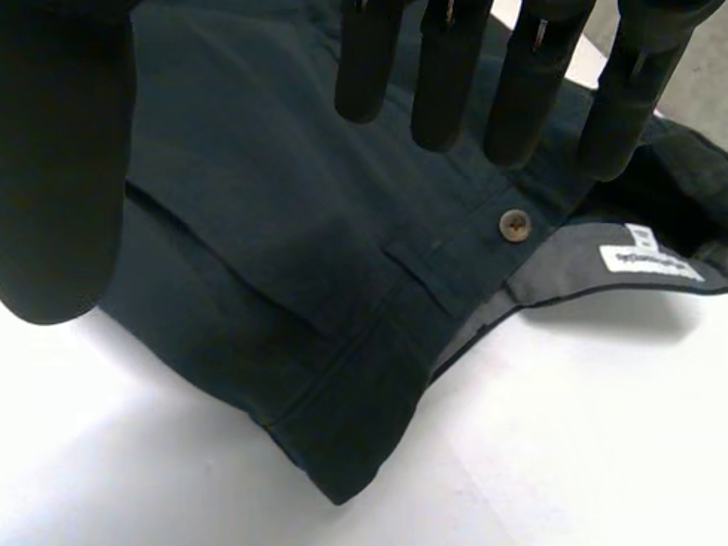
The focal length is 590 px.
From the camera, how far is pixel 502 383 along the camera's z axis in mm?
303

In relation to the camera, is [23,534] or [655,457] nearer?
[23,534]

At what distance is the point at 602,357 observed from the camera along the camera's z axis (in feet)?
1.130

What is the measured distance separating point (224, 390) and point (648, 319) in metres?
0.284

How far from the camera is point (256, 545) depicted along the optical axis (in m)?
0.221

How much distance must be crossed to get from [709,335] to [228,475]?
34.2cm

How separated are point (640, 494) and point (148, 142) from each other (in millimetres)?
307

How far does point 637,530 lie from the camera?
11.43 inches

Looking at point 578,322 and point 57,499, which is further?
point 578,322

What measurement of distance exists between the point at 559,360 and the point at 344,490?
0.157m

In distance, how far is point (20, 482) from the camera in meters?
0.204

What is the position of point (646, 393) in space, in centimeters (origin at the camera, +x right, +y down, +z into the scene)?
(16.8, 7.2, 34.6)

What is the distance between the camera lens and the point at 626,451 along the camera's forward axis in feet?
1.035

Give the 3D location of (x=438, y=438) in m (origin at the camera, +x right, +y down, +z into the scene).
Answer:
(0.035, 0.077, 0.272)

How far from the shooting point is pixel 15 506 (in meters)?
0.200

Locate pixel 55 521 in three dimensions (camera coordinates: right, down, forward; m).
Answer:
(-0.109, 0.088, 0.202)

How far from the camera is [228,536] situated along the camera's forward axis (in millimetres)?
219

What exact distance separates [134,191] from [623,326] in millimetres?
293

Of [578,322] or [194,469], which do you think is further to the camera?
[578,322]

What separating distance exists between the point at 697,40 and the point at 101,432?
676mm

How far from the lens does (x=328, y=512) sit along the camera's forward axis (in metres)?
0.237
